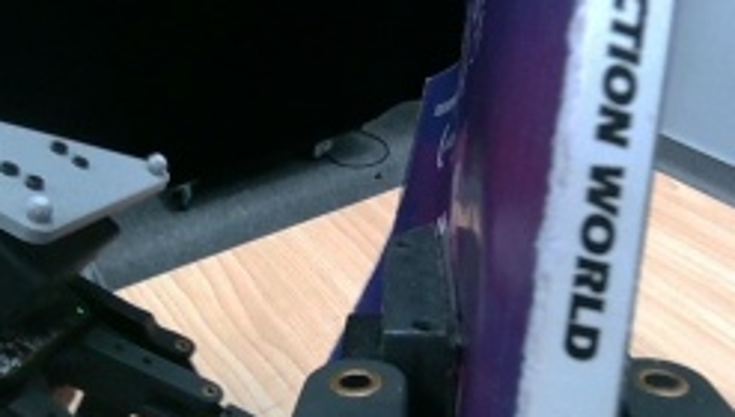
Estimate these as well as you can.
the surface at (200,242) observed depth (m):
1.53
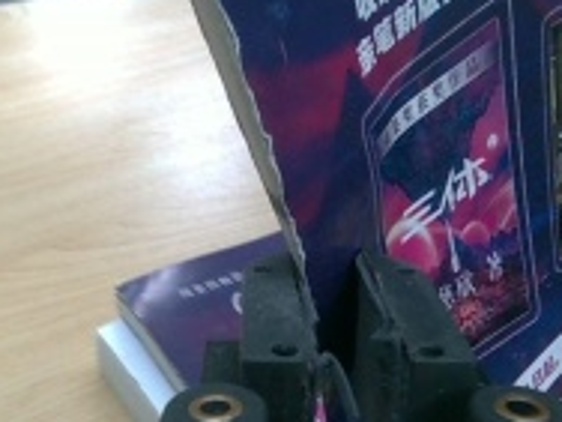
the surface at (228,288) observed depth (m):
0.21
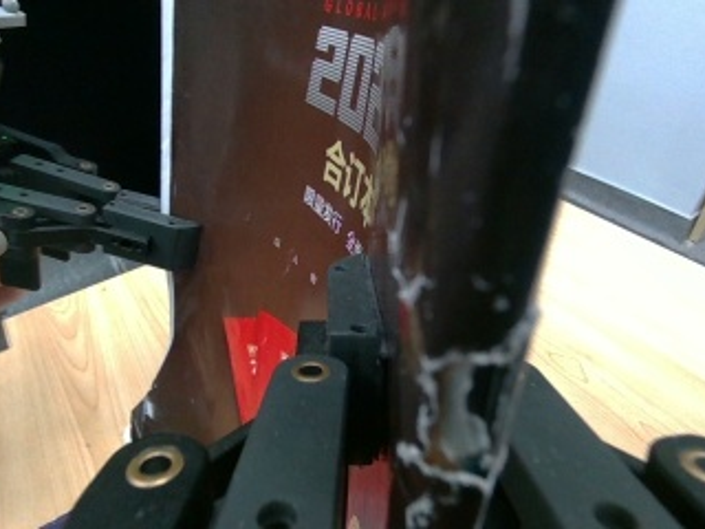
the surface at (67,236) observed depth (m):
0.19
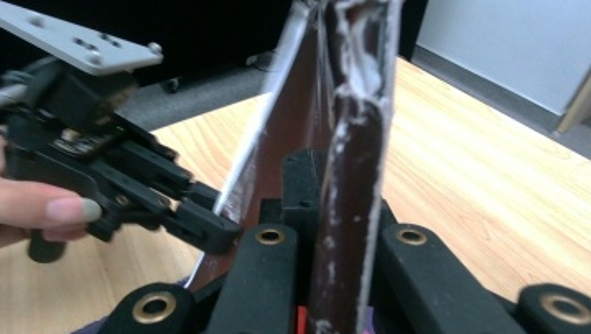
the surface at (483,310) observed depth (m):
0.05
